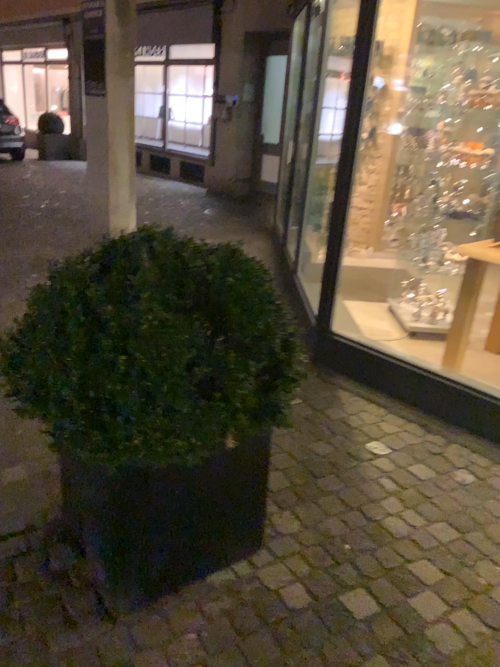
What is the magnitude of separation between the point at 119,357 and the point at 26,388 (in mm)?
320

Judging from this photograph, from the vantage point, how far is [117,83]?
4223mm

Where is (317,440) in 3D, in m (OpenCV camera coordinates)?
(0.31, 0.51, 2.46)

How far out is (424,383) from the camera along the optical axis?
2.72 m

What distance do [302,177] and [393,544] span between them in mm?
2847

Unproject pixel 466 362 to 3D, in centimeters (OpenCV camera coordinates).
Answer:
(130, 22, 331)

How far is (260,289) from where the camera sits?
1511mm

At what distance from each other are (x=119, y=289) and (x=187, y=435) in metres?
0.41

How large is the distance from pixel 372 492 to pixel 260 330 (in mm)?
1029

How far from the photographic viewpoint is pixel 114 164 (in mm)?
4430

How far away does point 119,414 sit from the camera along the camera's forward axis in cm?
128

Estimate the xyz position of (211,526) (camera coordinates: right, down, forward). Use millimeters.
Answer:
(-115, 605, 1670)

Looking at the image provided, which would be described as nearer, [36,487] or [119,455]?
[119,455]

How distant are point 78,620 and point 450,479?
4.87 feet

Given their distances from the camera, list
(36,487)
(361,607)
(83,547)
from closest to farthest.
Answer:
1. (361,607)
2. (83,547)
3. (36,487)

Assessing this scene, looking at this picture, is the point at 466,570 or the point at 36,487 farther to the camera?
the point at 36,487

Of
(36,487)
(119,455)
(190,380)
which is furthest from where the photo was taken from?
(36,487)

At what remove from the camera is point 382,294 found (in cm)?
454

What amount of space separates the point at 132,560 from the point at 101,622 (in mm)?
190

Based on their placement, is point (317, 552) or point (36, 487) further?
point (36, 487)

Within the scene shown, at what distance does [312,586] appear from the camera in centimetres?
169

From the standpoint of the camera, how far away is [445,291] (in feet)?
13.1

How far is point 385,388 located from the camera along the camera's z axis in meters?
2.85
